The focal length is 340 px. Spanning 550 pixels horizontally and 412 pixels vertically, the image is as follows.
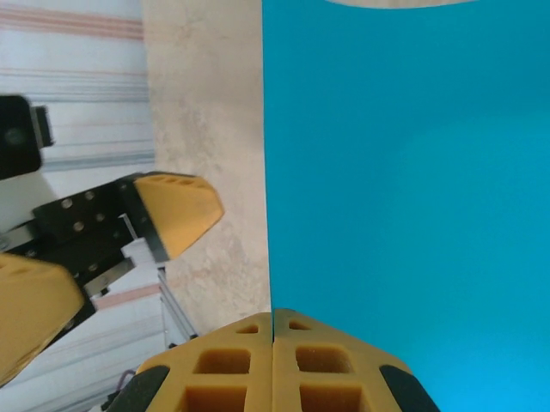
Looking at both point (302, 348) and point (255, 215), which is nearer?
point (302, 348)

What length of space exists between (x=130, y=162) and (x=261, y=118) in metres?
0.422

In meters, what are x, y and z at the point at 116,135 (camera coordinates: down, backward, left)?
(-0.123, -0.600, 0.279)

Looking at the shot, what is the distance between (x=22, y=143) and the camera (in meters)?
0.177

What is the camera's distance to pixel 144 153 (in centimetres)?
63.1

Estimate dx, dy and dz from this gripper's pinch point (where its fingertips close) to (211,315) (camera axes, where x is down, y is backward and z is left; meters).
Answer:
(0.127, -0.395, 0.089)

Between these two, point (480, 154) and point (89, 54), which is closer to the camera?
point (480, 154)

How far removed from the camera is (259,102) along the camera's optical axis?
287mm

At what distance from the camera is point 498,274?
14.8cm

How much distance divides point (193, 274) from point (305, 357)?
481 millimetres

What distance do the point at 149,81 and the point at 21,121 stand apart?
1.374ft

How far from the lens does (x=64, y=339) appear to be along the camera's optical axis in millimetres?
679

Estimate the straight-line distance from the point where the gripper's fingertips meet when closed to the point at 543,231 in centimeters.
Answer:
11.7

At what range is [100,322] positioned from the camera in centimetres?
70.8

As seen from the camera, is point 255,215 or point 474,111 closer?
point 474,111

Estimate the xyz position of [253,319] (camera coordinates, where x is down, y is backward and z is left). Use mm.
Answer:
(29, -84, 5)

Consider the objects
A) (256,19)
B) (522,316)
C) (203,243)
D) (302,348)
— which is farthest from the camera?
(203,243)

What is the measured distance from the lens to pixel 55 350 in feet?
2.220

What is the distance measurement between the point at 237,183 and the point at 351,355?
0.948 feet

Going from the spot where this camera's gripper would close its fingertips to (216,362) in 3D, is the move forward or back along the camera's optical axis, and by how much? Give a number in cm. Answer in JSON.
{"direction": "back", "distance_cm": 2.1}

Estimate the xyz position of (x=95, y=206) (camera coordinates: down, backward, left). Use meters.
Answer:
(0.001, -0.210, 0.110)

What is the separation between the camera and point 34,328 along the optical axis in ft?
0.349

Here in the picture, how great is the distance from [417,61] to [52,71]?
0.573m

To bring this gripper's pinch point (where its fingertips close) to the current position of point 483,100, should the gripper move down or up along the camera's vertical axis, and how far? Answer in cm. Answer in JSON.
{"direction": "up", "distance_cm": 7.8}

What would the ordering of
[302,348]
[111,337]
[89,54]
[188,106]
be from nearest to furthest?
[302,348]
[188,106]
[89,54]
[111,337]

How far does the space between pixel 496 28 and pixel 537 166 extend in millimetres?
57

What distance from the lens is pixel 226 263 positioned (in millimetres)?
408
